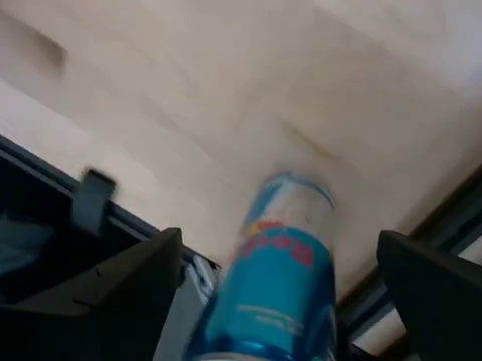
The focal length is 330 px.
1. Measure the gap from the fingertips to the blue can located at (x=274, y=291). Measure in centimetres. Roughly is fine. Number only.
3
